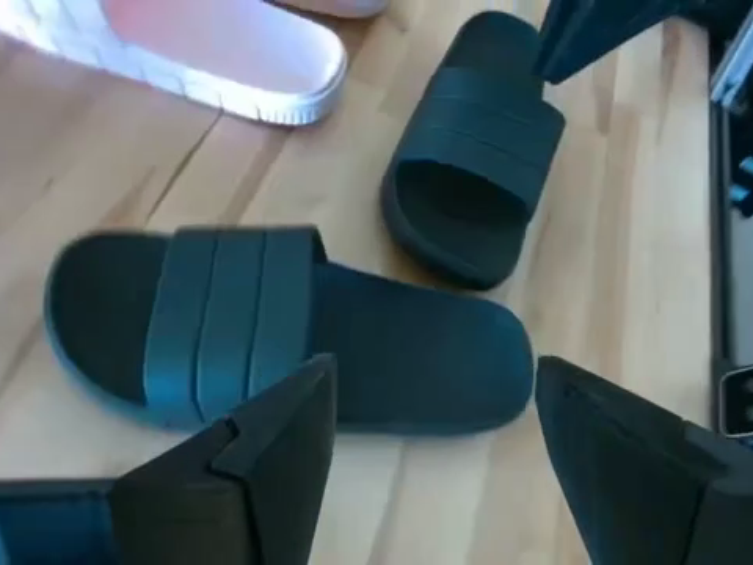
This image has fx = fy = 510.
From the end effector fingertips to the pale pink slide at (232, 54) it is 283 mm.
Measured from the fingertips in the gripper frame, the black slide at (469, 167) lies 33 mm to the right, 21 mm up and 198 mm forward.
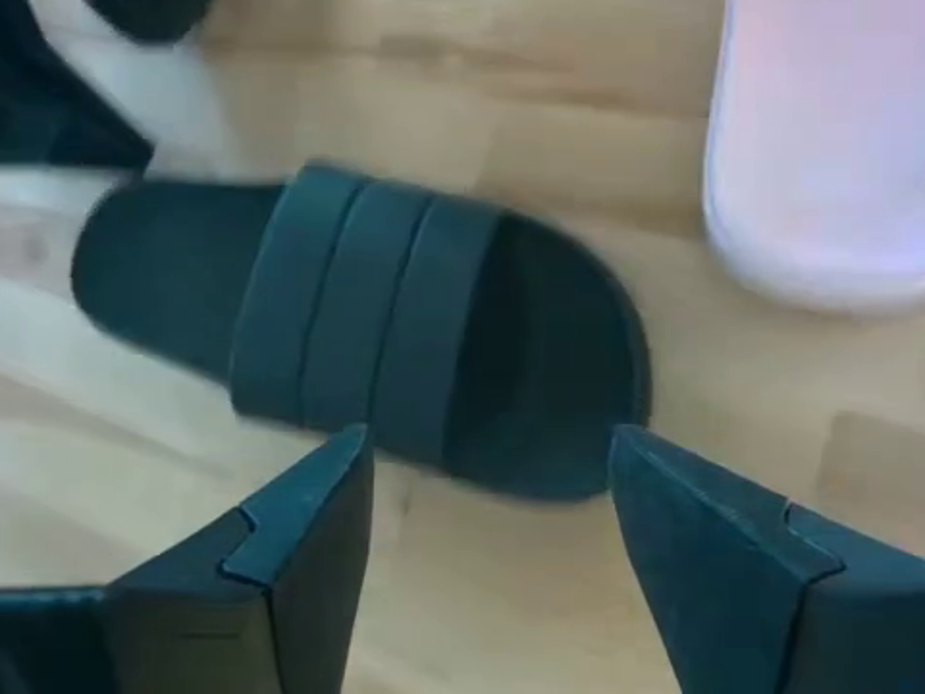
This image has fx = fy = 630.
From the end effector fingertips to the pale pink slide at (877, 97) it is 163 mm.
Measured from the fingertips in the gripper frame, the black slide at (376, 301) lies 33 mm to the left, 2 mm up and 87 mm forward.
